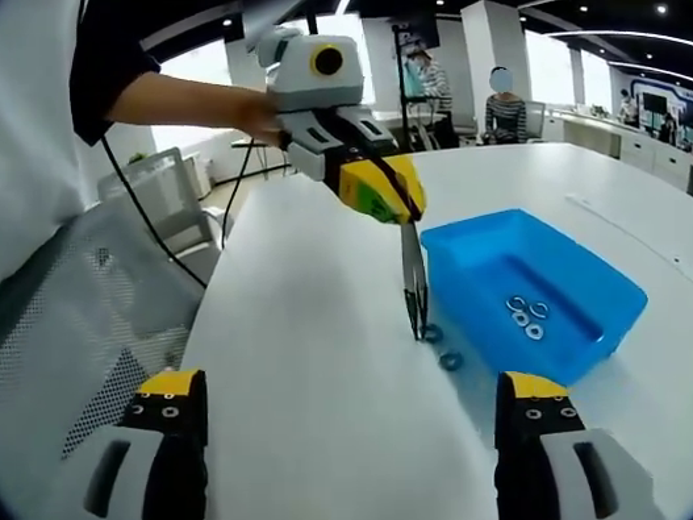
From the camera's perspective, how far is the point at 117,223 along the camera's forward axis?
221mm

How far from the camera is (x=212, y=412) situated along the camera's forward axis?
162 mm

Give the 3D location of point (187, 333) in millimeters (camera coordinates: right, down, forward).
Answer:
(-176, 82, 263)

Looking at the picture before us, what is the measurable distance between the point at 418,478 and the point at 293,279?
22.8 centimetres

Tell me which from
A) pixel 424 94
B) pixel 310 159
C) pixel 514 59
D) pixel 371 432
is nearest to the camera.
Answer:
pixel 371 432

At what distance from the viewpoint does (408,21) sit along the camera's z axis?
1329mm

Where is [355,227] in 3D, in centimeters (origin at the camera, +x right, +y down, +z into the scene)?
(1.3, -4.5, 38.1)

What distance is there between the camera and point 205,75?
3.248 metres

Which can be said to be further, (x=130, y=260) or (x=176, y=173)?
(x=176, y=173)

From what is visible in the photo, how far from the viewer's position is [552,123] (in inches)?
79.84

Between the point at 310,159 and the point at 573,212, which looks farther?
the point at 573,212

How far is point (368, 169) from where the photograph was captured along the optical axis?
0.523ft

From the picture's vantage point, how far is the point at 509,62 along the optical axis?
273.3cm

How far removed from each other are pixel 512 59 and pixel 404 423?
4600 millimetres

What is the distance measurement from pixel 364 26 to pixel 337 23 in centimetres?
44.2

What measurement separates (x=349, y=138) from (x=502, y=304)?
187 millimetres

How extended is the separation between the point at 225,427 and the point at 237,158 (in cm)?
449.5

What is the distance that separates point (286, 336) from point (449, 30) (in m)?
5.145

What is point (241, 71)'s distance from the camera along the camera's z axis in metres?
3.359

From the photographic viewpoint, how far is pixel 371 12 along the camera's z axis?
3.056 metres

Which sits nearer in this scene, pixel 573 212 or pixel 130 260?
pixel 130 260

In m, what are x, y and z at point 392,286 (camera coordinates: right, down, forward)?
(0.043, 0.025, 0.260)

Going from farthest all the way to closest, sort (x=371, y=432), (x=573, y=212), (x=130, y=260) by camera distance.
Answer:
(x=573, y=212), (x=130, y=260), (x=371, y=432)
